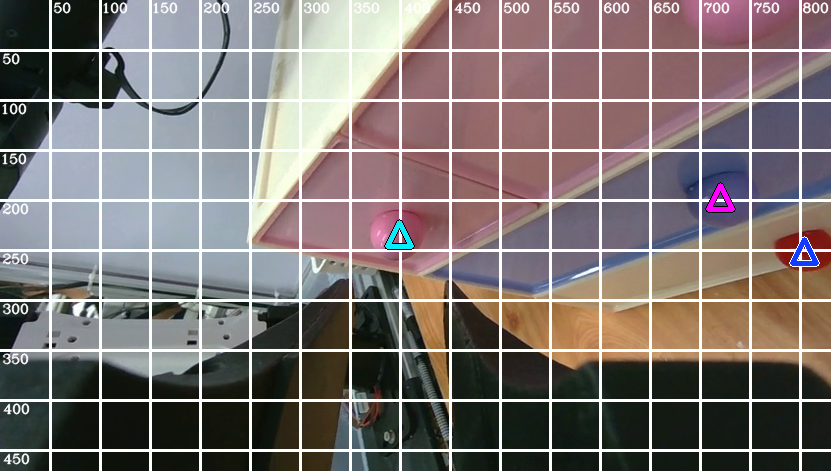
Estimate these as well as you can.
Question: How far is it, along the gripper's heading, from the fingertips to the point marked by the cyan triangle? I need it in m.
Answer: The point marked by the cyan triangle lies ahead of the gripper tips, along the gripper axis, by 0.012 m.

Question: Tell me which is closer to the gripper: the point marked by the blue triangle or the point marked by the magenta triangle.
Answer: Of the two candidates, the point marked by the blue triangle and the point marked by the magenta triangle, the one nearest the TCP is the point marked by the magenta triangle.

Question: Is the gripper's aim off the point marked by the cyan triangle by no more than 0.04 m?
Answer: Yes

